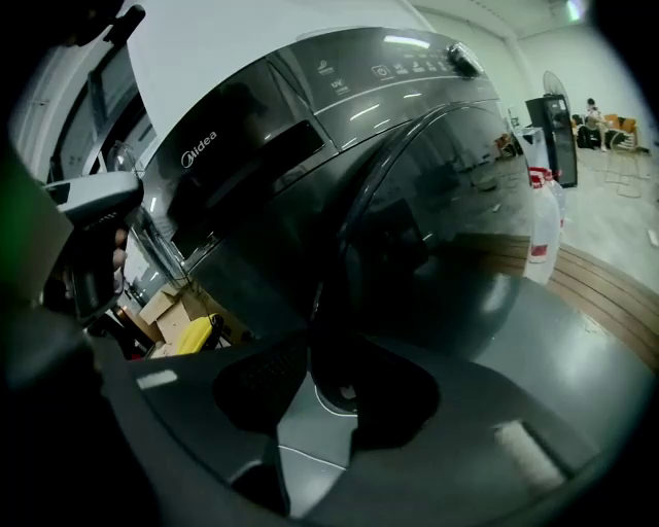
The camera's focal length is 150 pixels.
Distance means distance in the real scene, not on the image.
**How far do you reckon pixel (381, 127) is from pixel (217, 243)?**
About 7.5 inches

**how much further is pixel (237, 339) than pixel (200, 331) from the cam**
About 21.8 inches

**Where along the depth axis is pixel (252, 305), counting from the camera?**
About 6.6 inches

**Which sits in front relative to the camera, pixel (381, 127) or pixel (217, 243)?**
Pixel (381, 127)

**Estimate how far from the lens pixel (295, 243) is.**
About 5.7 inches

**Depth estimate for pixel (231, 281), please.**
About 6.0 inches

